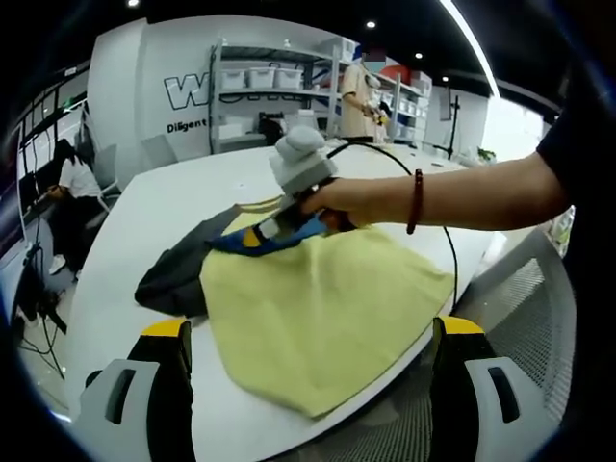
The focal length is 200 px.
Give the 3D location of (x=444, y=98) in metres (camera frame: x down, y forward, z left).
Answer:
(-1.420, 1.509, -1.413)

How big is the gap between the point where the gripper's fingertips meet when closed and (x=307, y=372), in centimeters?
10.2

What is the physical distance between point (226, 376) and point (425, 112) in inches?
224.37

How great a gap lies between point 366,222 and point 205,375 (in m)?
0.25

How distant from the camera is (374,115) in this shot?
1353mm

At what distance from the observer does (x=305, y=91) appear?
202.8 centimetres

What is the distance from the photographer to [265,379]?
0.519 ft

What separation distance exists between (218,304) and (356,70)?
1812 millimetres

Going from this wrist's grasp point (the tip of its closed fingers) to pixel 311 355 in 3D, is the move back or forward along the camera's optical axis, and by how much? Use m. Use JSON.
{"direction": "forward", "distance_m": 0.062}

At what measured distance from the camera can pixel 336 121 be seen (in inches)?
111.13

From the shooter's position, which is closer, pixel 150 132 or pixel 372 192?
pixel 372 192

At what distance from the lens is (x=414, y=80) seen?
11.818 ft

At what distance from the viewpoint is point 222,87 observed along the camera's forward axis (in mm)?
1575

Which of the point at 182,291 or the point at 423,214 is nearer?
the point at 423,214

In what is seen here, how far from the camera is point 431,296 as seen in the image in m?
0.26

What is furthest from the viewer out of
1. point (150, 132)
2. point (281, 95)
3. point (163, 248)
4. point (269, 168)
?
point (281, 95)

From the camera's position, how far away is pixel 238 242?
1.044 ft

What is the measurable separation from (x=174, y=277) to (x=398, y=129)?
15.197 feet

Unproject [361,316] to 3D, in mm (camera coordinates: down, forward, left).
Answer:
(106, 234, -60)

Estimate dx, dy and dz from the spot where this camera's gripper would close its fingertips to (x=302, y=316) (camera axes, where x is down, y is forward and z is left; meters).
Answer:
(0.052, 0.106, 0.010)

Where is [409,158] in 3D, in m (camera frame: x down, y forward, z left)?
(-0.492, 1.217, -0.658)

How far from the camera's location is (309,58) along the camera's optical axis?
2069mm

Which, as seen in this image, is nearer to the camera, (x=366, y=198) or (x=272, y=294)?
(x=366, y=198)

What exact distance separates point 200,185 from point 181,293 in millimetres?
479

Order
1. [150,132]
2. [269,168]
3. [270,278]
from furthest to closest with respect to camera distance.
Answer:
[150,132] > [269,168] > [270,278]

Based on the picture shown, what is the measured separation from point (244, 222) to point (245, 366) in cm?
28.2

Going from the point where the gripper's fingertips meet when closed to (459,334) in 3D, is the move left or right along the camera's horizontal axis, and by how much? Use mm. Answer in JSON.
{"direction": "right", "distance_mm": 72}
